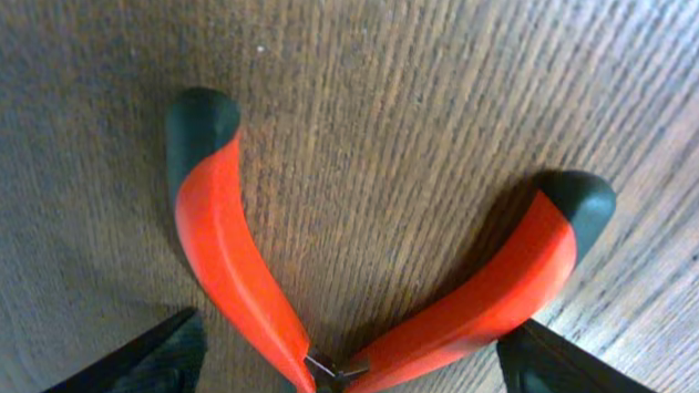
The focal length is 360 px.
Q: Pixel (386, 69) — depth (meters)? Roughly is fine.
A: Around 0.06 meters.
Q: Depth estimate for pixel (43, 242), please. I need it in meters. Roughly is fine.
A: Around 0.08 meters.
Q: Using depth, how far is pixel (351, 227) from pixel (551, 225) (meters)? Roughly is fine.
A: Around 0.04 meters.
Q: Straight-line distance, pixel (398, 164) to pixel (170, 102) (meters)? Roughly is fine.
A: Around 0.05 meters.
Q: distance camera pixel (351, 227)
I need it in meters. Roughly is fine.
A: Around 0.08 meters.
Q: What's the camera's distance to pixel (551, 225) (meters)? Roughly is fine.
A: Around 0.07 meters.
